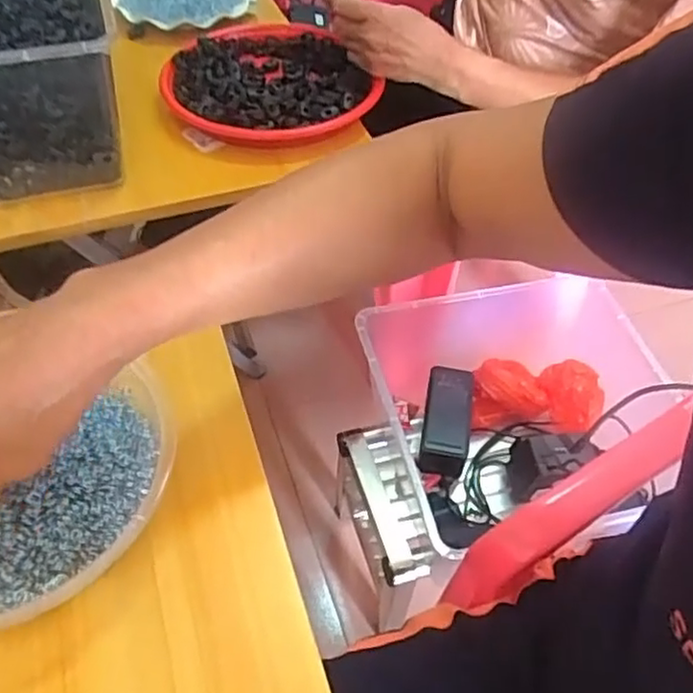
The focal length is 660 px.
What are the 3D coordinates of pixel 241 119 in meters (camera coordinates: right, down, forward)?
(-0.105, -0.226, 0.659)

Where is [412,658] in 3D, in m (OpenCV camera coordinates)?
(0.042, 0.200, 0.427)

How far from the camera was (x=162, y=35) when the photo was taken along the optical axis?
0.832m

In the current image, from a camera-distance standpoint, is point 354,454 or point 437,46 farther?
point 354,454

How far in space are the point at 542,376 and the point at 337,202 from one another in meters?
0.519

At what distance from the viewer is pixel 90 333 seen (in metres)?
0.297

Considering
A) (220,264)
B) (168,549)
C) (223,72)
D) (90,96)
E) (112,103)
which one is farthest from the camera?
(223,72)

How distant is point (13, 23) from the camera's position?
69.2 cm

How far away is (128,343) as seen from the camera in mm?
308

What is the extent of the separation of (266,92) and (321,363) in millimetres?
472

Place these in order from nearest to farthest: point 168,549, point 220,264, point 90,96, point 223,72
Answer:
point 220,264 < point 168,549 < point 90,96 < point 223,72

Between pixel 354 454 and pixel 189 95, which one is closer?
pixel 189 95

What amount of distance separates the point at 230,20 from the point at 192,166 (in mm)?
292

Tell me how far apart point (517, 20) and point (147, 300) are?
644mm

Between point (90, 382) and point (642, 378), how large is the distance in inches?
22.92

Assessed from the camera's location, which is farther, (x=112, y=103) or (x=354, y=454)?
(x=354, y=454)

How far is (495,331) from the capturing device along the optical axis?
0.813m

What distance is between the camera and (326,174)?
350 millimetres

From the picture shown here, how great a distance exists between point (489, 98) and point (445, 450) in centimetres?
37.5

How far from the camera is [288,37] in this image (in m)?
0.795

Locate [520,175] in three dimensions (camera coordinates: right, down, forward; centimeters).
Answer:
(8.6, -8.5, 33.1)

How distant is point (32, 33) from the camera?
2.262 feet

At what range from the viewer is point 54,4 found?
71.7 centimetres
